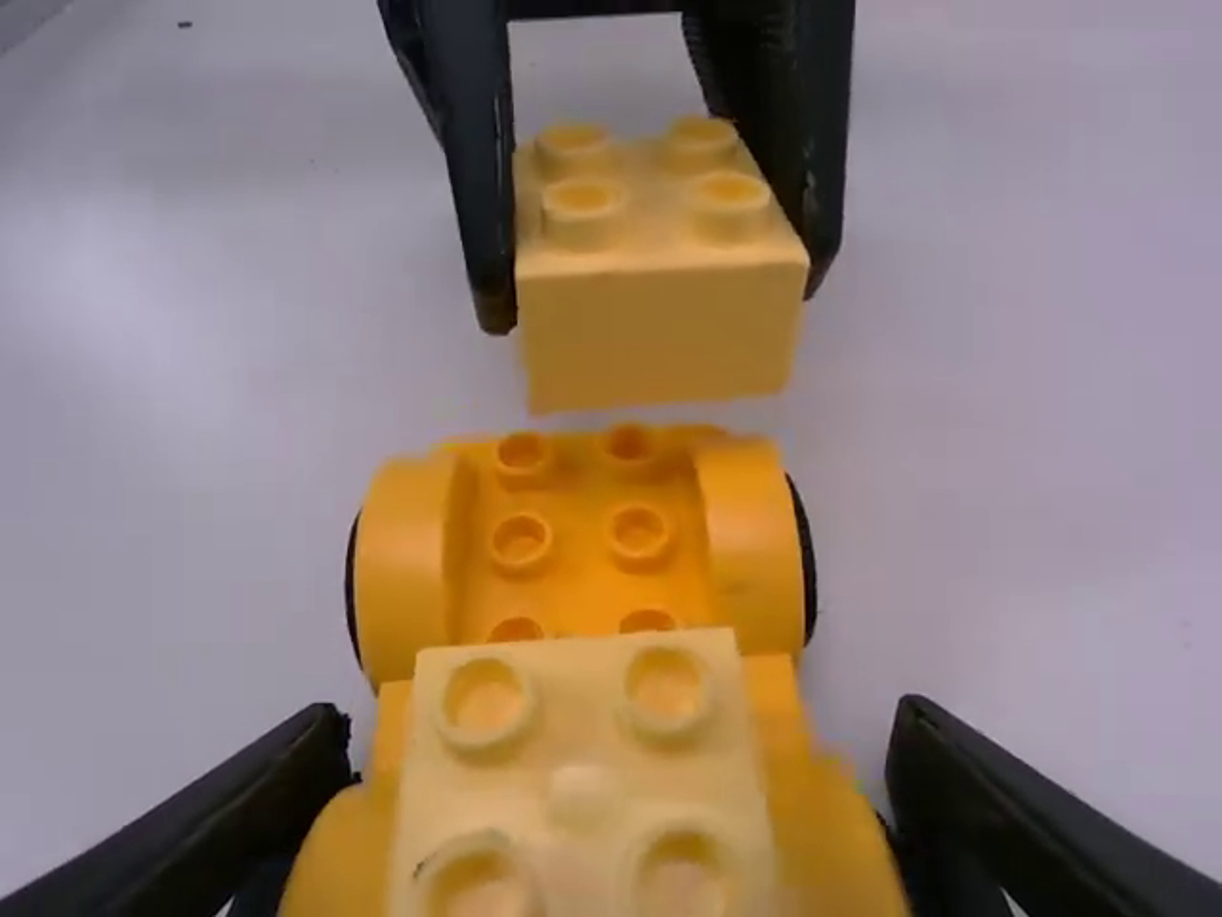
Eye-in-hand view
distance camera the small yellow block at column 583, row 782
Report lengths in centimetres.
6.3cm

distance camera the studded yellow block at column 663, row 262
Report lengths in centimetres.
8.2cm

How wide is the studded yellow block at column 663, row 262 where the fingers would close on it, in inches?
1.3in

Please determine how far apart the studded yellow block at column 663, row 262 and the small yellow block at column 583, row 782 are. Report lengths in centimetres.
5.3cm

